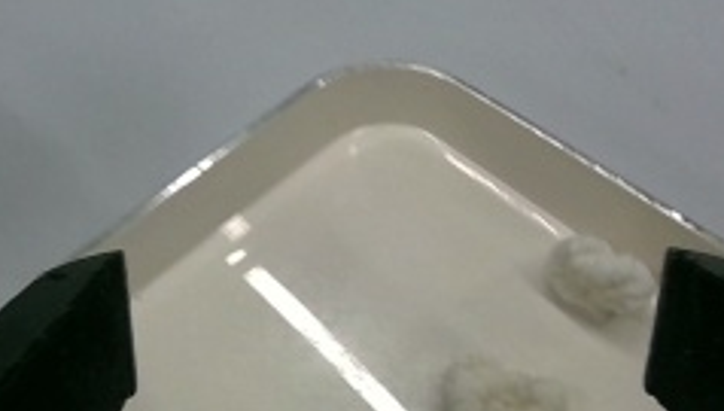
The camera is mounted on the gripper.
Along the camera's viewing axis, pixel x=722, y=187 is 17.3 centimeters out.
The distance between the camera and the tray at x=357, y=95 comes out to 19.0 centimeters.
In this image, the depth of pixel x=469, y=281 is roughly 16.2 centimeters.
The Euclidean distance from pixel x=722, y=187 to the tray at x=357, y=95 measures 9.8 centimeters.
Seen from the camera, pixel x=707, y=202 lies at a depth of 17.1 centimeters.
